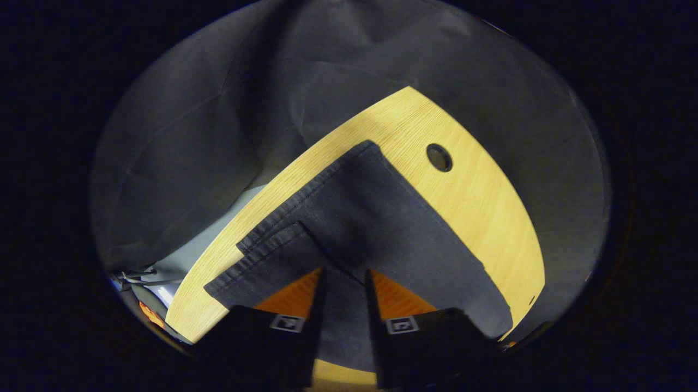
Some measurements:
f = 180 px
Question: So how far away from us is pixel (218, 114) in this picture? Answer in a sentence.
Answer: The camera sees pixel (218, 114) at a depth of 35.5 cm.

Question: Give an estimate of the distance between pixel (254, 186) and pixel (385, 307). Answer in a sentence.
Answer: The straight-line distance between pixel (254, 186) and pixel (385, 307) is 106.9 cm.

Question: Need the farther of pixel (233, 210) and pixel (385, 307) from the camera. Answer in a sentence.
Answer: As for pixel (233, 210) and pixel (385, 307), the farther away is pixel (233, 210).

Question: whats closer to the camera pixel (390, 308) or pixel (276, 278)
Answer in a sentence.
Answer: Of the two, pixel (390, 308) and pixel (276, 278), the one nearest the camera is pixel (390, 308).

Question: Based on this photo, what's the distance between pixel (218, 114) and pixel (233, 210)? Answer in a sentence.
Answer: Pixel (218, 114) and pixel (233, 210) are 78.2 cm apart.

Question: What's the camera depth reading for pixel (236, 161)? Answer in a sentence.
Answer: From the lens, pixel (236, 161) is about 62.4 cm away.

Question: What's the depth to pixel (254, 186)? Answer in a sentence.
Answer: The distance from the camera to pixel (254, 186) is 95.2 cm.

Question: how far is pixel (236, 161) from pixel (276, 278) in real life
Answer in a sentence.
Answer: A string stretched from pixel (276, 278) to pixel (236, 161) would measure 68.9 cm.

